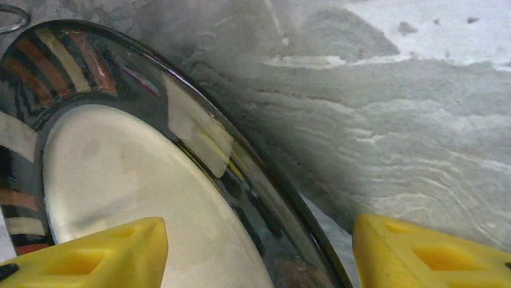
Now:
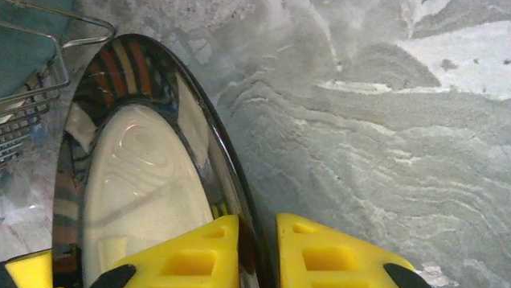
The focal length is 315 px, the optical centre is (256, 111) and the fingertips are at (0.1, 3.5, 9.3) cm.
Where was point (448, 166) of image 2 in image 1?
[413, 143]
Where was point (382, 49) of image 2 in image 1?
[330, 15]
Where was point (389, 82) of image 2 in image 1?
[342, 53]
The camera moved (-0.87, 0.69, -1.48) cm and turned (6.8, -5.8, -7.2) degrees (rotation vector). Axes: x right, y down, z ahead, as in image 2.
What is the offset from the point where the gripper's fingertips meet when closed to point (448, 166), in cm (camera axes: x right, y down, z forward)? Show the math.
Same point in image 1: (413, 143)
Lens distortion: small
With the camera's turn undone = (413, 143) rotated by (-6.8, 5.8, 7.2) degrees = (451, 208)
Disparity in y = 208 − 166 = 42 px
Pixels from centre = 208 − 111 = 97 px
Depth = (focal length × move down − pixels from centre × move ahead) ÷ disparity = (315 × 0.69 − 97 × (-1.48)) ÷ 42 = (217.35 − (-143.56)) ÷ 42 = 360.91 ÷ 42 = 8.6 cm
Right of the camera = (x − centre x) × depth ÷ focal length = (448 − 256) × 8.6 ÷ 315 = 5.2 cm
Down from the camera = (y − centre y) × depth ÷ focal length = (166 − 111) × 8.6 ÷ 315 = 1.5 cm
From the fingertips = (right, down, depth) − fingertips = (5.2, 1.5, 8.6) − (0.1, 3.5, 9.3) = (5.1, -2.0, -0.7) cm
Would closing now pinch that exact spot? no
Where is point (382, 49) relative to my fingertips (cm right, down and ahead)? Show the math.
Same point in image 1: (330, 15)
Lens distortion: small
With the camera's turn undone = (330, 15) rotated by (-6.8, 5.8, 7.2) degrees = (371, 64)
Disparity in y = 64 − 49 = 15 px
Pixels from centre = 64 − 111 = -47 px
Depth = (focal length × move down − pixels from centre × move ahead) ÷ disparity = (315 × 0.69 − (-47) × (-1.48)) ÷ 15 = (217.35 − 69.56) ÷ 15 = 147.79 ÷ 15 = 9.9 cm
Right of the camera = (x − centre x) × depth ÷ focal length = (382 − 256) × 9.9 ÷ 315 = 4.0 cm
Down from the camera = (y − centre y) × depth ÷ focal length = (49 − 111) × 9.9 ÷ 315 = -1.9 cm
From the fingertips = (right, down, depth) − fingertips = (4.0, -1.9, 9.9) − (0.1, 3.5, 9.3) = (3.9, -5.4, 0.6) cm
Would closing now pinch that exact spot? no
